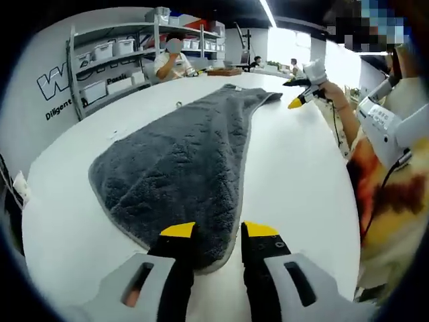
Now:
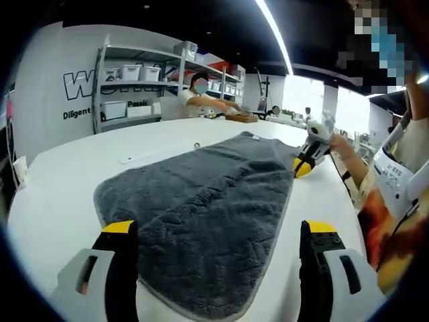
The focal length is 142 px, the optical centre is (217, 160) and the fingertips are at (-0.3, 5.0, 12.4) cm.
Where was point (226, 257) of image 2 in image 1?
[204, 203]
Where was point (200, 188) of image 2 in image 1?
[181, 141]
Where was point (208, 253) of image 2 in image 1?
[188, 201]
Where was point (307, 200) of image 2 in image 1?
[289, 145]
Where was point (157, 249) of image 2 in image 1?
[143, 206]
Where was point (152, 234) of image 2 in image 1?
[136, 192]
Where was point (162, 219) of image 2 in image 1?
[147, 177]
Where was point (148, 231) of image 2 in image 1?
[133, 191]
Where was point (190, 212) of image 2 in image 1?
[171, 162]
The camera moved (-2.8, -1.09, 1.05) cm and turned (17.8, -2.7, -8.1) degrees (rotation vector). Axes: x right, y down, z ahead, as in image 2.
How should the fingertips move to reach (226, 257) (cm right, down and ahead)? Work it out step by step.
In image 1: (204, 203)
Lens distortion: too large to triangulate
Depth: about 13.3 cm
Right of the camera: about 1.0 cm
Down from the camera: about 10.9 cm
From the fingertips = (right, down, depth) - fingertips = (1.0, 10.9, 13.3) - (-0.3, 5.0, 12.4) = (1.3, 5.9, 0.9) cm
Between the fingers? no
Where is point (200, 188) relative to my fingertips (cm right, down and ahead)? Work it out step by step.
In image 1: (181, 141)
Lens distortion: too large to triangulate
Depth: about 25.9 cm
Right of the camera = (x - centre x) * depth / focal length = (200 - 217) * 25.9 / 142 = -3.1 cm
Down from the camera = (y - centre y) * depth / focal length = (188 - 160) * 25.9 / 142 = 5.1 cm
From the fingertips = (right, down, depth) - fingertips = (-3.1, 5.1, 25.9) - (-0.3, 5.0, 12.4) = (-2.8, 0.1, 13.5) cm
Between the fingers? no
